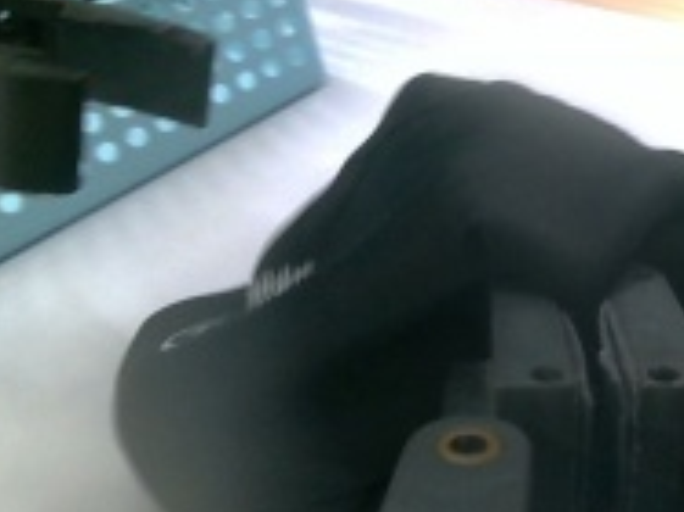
Depth of point (111, 356) from the viewer, in centimeters?
Roughly 30.4 centimetres.
Distance between point (334, 45) and point (111, 356) please
Answer in centimeters.
Roughly 24.6 centimetres.
Does the camera see point (477, 173) at a greater distance than point (100, 309)?
No.
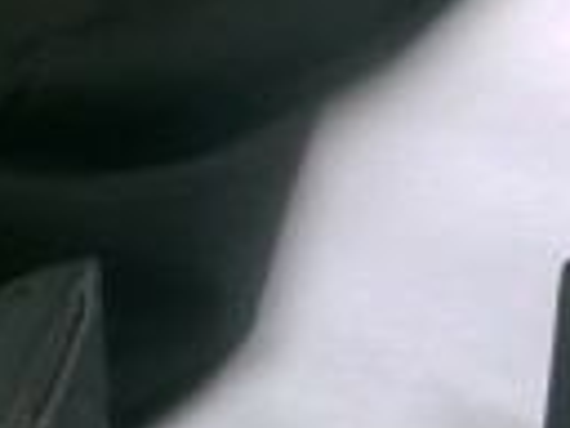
Depth of point (122, 242) from the viewer, in centimeters?
Roughly 13.1 centimetres.
Distance between point (425, 238) and point (153, 309) please
Answer in centimeters.
Roughly 4.2 centimetres.
Does the camera see point (153, 309) at a greater distance than point (411, 33)?
No.
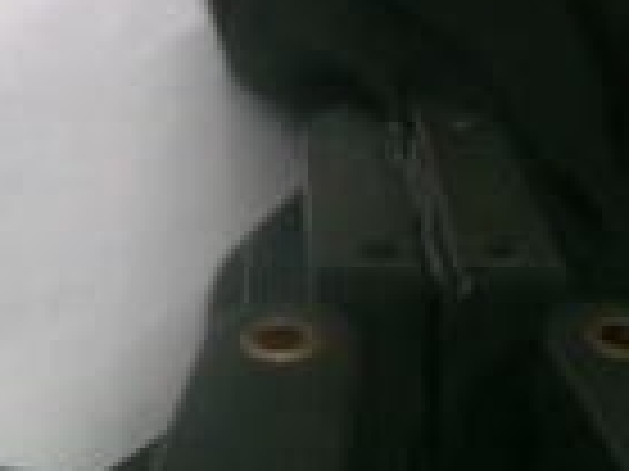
Depth of point (549, 346) from the viewer, in centimeters?
Roughly 7.3 centimetres.
Distance between point (373, 124) and point (391, 120) please
Answer in centimeters.
Roughly 0.3 centimetres.
Does the camera see point (373, 124) at a greater distance than point (418, 264)?
Yes.
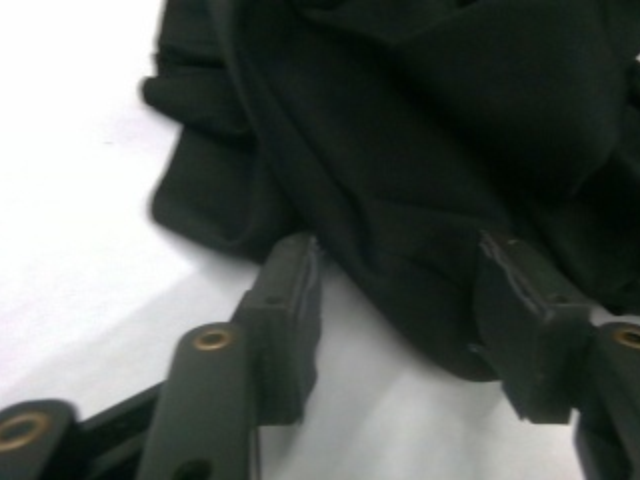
Depth of point (353, 241) from the viewer, in centimeters?
Roughly 10.0 centimetres.
Distance between point (29, 415) and point (359, 187) please
Answer in centimeters.
Roughly 7.7 centimetres.
Does the camera see point (409, 247) at a greater distance than point (29, 415)?
Yes.
